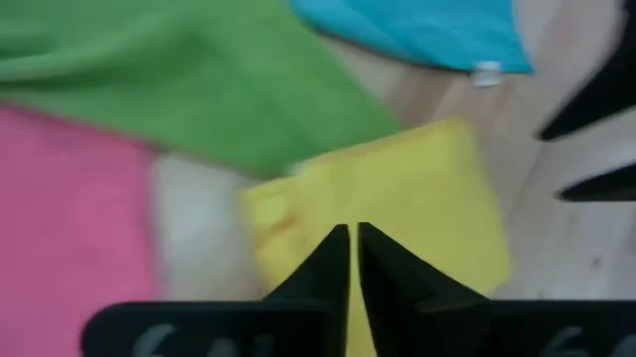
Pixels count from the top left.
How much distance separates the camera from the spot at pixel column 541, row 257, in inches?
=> 9.2
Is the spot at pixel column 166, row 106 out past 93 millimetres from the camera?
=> Yes
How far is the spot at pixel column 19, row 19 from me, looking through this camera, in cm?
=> 18.0
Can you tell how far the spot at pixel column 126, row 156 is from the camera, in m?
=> 0.190
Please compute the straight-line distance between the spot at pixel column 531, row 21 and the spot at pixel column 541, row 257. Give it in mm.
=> 207
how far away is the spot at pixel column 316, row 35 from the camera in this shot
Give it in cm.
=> 23.7
